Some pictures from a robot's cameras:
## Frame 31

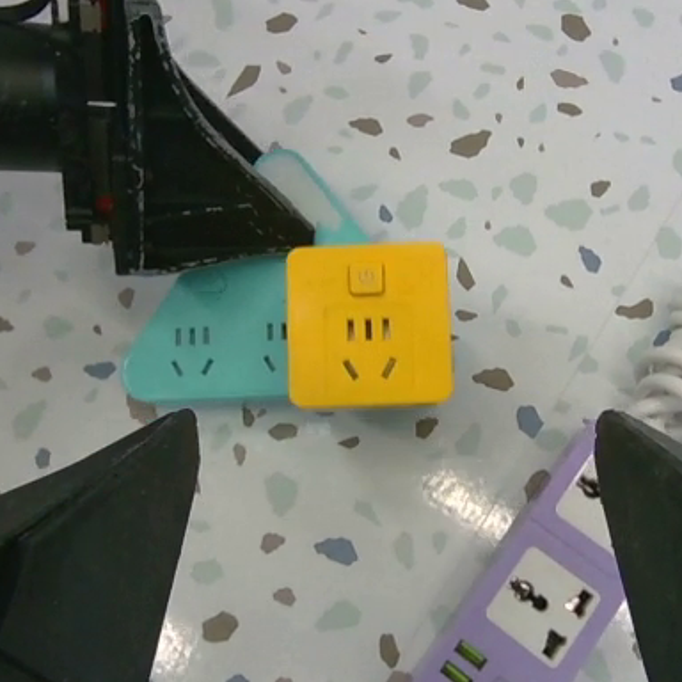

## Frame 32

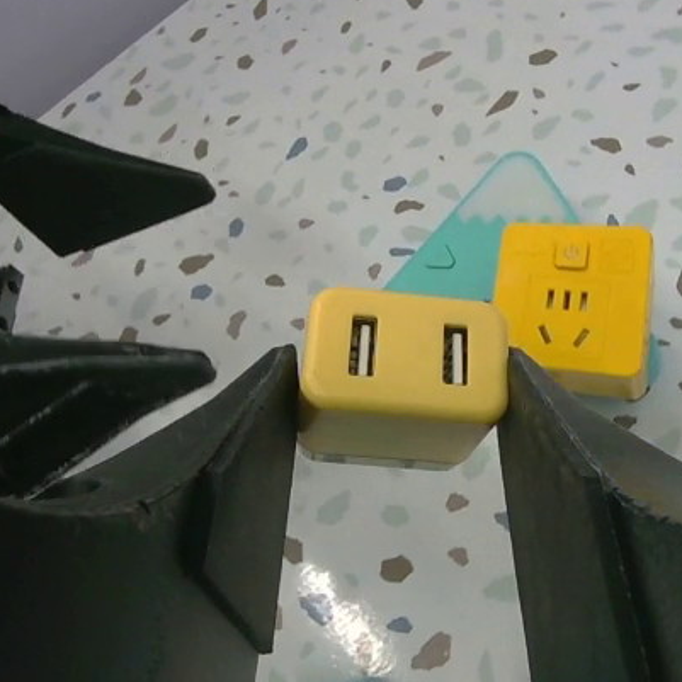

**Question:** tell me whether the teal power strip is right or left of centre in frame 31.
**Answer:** left

